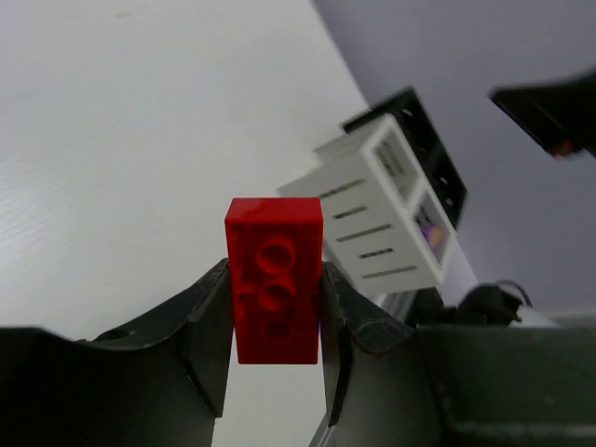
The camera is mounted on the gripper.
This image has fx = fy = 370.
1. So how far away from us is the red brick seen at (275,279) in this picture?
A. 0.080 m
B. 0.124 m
B. 0.124 m
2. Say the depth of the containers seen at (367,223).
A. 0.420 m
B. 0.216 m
A. 0.420 m
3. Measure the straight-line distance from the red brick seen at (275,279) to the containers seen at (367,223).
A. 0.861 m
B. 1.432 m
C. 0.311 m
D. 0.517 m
C. 0.311 m
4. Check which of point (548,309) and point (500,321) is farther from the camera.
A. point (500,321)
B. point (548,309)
B. point (548,309)
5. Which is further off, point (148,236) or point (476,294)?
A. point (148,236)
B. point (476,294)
B. point (476,294)
